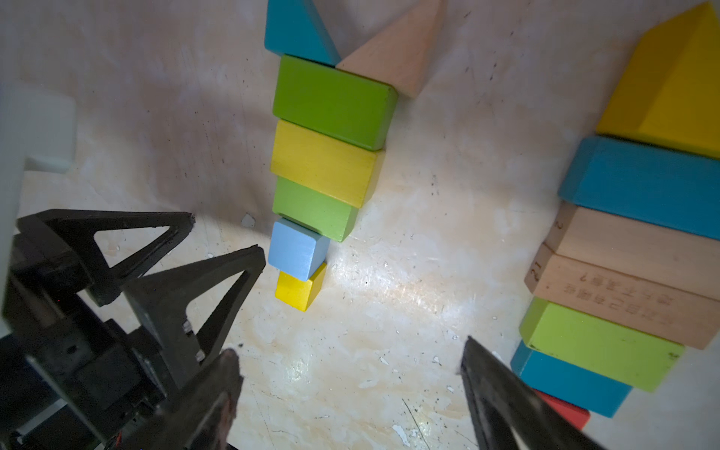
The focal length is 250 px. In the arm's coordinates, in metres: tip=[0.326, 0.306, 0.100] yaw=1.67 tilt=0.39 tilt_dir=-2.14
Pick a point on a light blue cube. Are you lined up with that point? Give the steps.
Light blue cube: pixel (296, 249)
Spot straight below the gripper: (391, 266)
Gap right in the image ≈ -0.056 m
Gap up in the image ≈ 0.016 m
Image right, in the arm's axes = (cos(yaw), sin(yaw)) = (cos(1.67), sin(1.67)) = (-0.099, 0.995)
Image up, in the arm's axes = (-sin(yaw), cos(yaw)) = (-0.995, -0.099)
Move = gap right × image right + gap up × image up = -0.056 × (-0.099, 0.995) + 0.016 × (-0.995, -0.099) = (-0.010, -0.057) m
Goal = tip + move = (0.326, 0.306) + (-0.010, -0.057) = (0.316, 0.249) m
Distance to move = √((-0.010)² + (-0.057)²) = 0.058 m
Lined up (within 0.02 m)? 0.058 ≥ 0.02, so no
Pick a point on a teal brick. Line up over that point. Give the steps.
Teal brick: pixel (642, 187)
Spot straight below the gripper: (391, 266)
Gap right in the image ≈ 0.114 m
Gap up in the image ≈ 0.057 m
Image right, in the arm's axes = (cos(yaw), sin(yaw)) = (cos(1.67), sin(1.67)) = (-0.099, 0.995)
Image up, in the arm's axes = (-sin(yaw), cos(yaw)) = (-0.995, -0.099)
Move = gap right × image right + gap up × image up = 0.114 × (-0.099, 0.995) + 0.057 × (-0.995, -0.099) = (-0.068, 0.108) m
Goal = tip + move = (0.326, 0.306) + (-0.068, 0.108) = (0.258, 0.414) m
Distance to move = √((-0.068)² + 0.108²) = 0.128 m
Lined up before the move (within 0.02 m)? 0.128 ≥ 0.02, so no
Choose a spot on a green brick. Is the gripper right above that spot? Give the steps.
Green brick: pixel (331, 101)
Spot straight below the gripper: (391, 266)
Gap right in the image ≈ -0.029 m
Gap up in the image ≈ 0.095 m
Image right, in the arm's axes = (cos(yaw), sin(yaw)) = (cos(1.67), sin(1.67)) = (-0.099, 0.995)
Image up, in the arm's axes = (-sin(yaw), cos(yaw)) = (-0.995, -0.099)
Move = gap right × image right + gap up × image up = -0.029 × (-0.099, 0.995) + 0.095 × (-0.995, -0.099) = (-0.092, -0.038) m
Goal = tip + move = (0.326, 0.306) + (-0.092, -0.038) = (0.234, 0.268) m
Distance to move = √((-0.092)² + (-0.038)²) = 0.100 m
Lined up (within 0.02 m)? 0.100 ≥ 0.02, so no
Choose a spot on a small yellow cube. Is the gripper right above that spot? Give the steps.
Small yellow cube: pixel (298, 288)
Spot straight below the gripper: (391, 266)
Gap right in the image ≈ -0.058 m
Gap up in the image ≈ -0.012 m
Image right, in the arm's axes = (cos(yaw), sin(yaw)) = (cos(1.67), sin(1.67)) = (-0.099, 0.995)
Image up, in the arm's axes = (-sin(yaw), cos(yaw)) = (-0.995, -0.099)
Move = gap right × image right + gap up × image up = -0.058 × (-0.099, 0.995) + (-0.012) × (-0.995, -0.099) = (0.018, -0.057) m
Goal = tip + move = (0.326, 0.306) + (0.018, -0.057) = (0.344, 0.249) m
Distance to move = √(0.018² + (-0.057)²) = 0.060 m
Lined up (within 0.02 m)? 0.060 ≥ 0.02, so no
